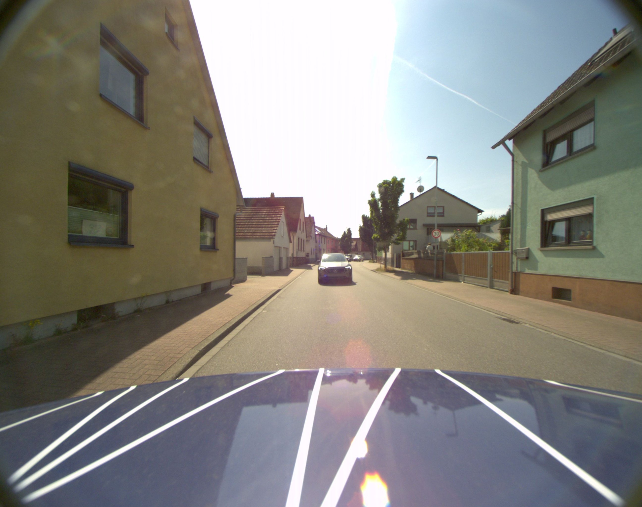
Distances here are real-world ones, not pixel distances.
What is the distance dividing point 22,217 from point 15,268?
2.61 feet

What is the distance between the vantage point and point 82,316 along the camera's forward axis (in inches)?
157

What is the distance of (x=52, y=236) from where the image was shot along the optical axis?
3701 millimetres

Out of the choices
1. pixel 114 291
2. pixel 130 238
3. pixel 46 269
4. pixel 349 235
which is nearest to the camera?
pixel 46 269

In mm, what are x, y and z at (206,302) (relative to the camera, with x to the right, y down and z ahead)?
(-3603, 1460, 7035)

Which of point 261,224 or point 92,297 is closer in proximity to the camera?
point 92,297

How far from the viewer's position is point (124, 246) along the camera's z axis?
4.80 m

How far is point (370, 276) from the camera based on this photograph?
17.9m

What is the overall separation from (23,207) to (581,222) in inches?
509

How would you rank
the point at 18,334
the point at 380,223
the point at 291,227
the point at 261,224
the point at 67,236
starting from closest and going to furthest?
the point at 18,334, the point at 67,236, the point at 261,224, the point at 380,223, the point at 291,227

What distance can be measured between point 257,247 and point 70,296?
13.9 m

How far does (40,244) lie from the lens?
3.56 meters

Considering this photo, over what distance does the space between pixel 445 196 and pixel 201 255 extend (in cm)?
2874

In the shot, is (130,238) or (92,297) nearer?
(92,297)

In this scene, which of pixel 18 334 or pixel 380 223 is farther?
pixel 380 223

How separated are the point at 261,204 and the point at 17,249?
29.1 meters

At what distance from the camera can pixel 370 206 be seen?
19322 millimetres

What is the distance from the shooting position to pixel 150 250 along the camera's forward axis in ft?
17.9

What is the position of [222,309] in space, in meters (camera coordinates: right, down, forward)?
(-2.84, 1.51, 6.38)

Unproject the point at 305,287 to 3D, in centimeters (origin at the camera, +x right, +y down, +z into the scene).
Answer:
(-86, 159, 1129)

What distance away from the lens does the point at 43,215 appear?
3.62 metres

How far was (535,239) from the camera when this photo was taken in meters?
7.71

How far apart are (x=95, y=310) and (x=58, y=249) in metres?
1.24
